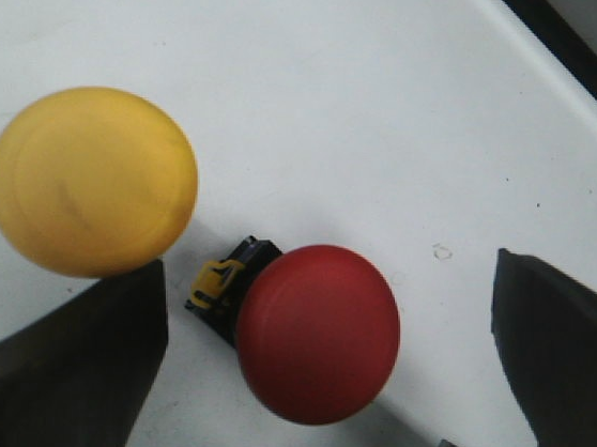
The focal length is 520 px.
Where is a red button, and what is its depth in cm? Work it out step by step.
Location: (318, 339)
Endpoints: (317, 246), (317, 424)
Size in the image = 424 - 246 = 178 px
Real size ≈ 3.8 cm
Distance from the camera = focal length * real size / size in the image = 520 * 3.8 / 178 = 11.1 cm
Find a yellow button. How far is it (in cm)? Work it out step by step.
Location: (91, 178)
Endpoints: (92, 88), (92, 276)
Size in the image = 276 - 88 = 188 px
Real size ≈ 3.7 cm
Distance from the camera = focal length * real size / size in the image = 520 * 3.7 / 188 = 10.2 cm
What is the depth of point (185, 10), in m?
0.192
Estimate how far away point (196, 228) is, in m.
0.182
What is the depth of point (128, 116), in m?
0.107
